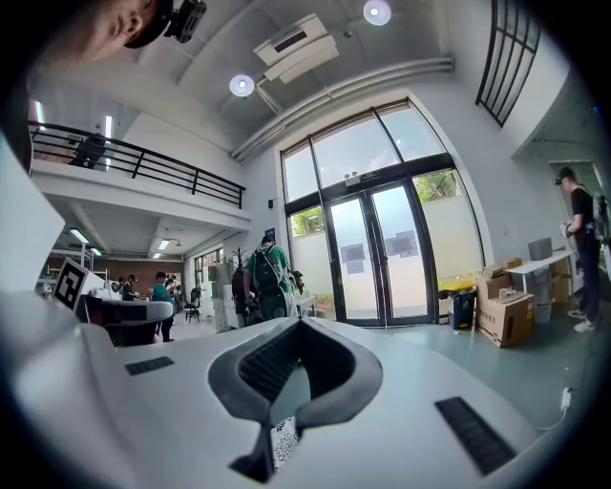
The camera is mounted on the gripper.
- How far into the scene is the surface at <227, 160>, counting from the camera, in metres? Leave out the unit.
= 3.293
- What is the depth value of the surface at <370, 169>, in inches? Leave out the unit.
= 89.9
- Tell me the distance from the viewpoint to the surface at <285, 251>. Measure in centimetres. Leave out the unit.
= 286.8
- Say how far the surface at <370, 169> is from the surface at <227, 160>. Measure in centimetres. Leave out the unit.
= 351.3
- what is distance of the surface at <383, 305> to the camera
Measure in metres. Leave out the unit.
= 2.005
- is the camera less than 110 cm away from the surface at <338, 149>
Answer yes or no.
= No
